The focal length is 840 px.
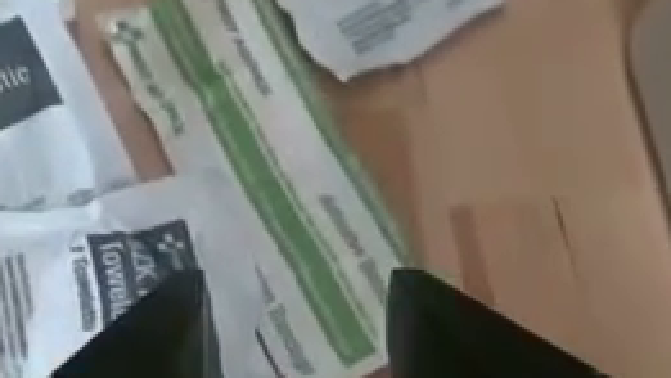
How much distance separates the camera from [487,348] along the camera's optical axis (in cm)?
8.3

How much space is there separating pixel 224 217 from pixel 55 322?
0.118ft

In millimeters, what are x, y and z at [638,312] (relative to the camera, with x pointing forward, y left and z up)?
(174, -58, -24)

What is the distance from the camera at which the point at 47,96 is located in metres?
0.152

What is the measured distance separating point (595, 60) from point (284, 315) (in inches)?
3.61

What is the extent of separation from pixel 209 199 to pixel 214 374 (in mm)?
32

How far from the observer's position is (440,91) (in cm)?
17.7

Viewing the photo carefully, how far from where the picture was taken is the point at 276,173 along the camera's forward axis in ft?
0.525

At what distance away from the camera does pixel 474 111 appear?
178 millimetres

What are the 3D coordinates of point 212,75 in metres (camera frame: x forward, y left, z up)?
(0.163, 0.025, 0.022)

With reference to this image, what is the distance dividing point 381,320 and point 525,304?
3.0 centimetres

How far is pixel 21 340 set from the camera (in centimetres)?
13.5

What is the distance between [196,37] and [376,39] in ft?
0.121

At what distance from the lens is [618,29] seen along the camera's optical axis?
19.5 centimetres

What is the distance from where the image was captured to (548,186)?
0.177 meters

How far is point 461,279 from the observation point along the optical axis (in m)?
0.165

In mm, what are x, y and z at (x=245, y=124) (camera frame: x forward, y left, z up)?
(162, 18, 13)
